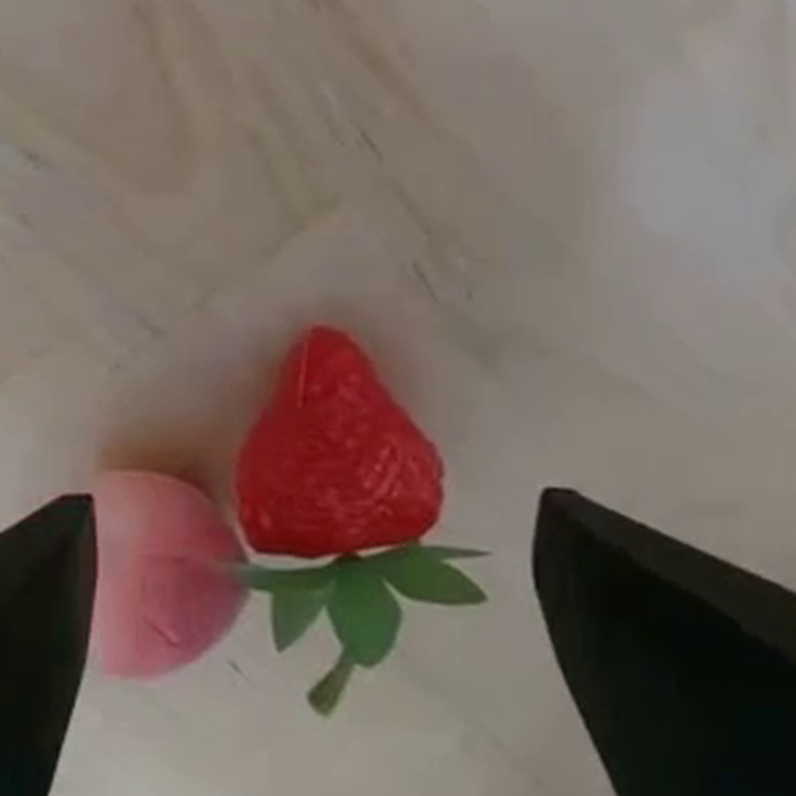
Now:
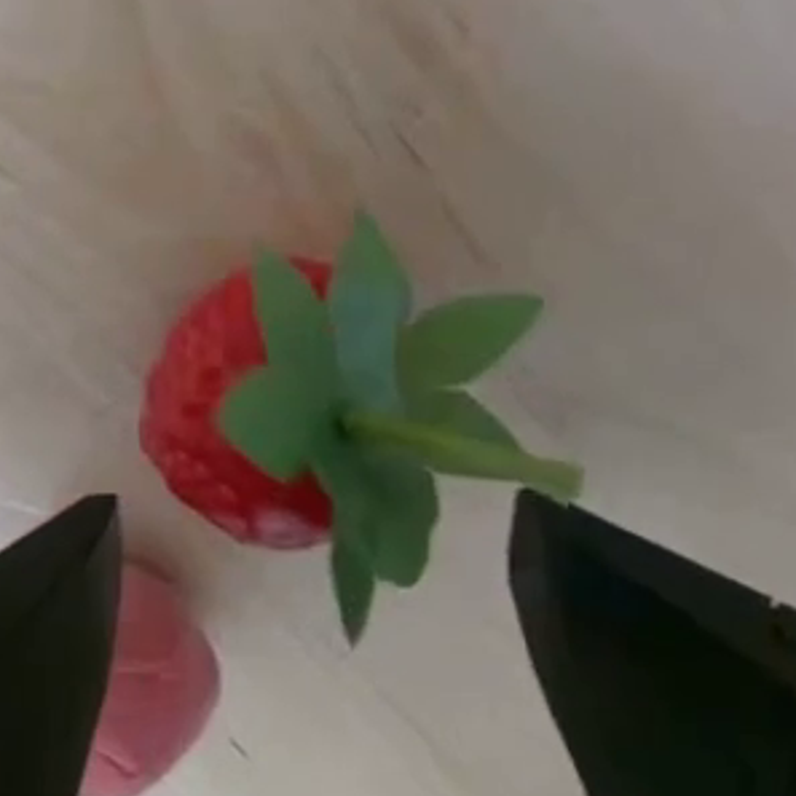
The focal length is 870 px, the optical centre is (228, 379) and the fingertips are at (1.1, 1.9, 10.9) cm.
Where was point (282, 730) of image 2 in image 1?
[282, 662]
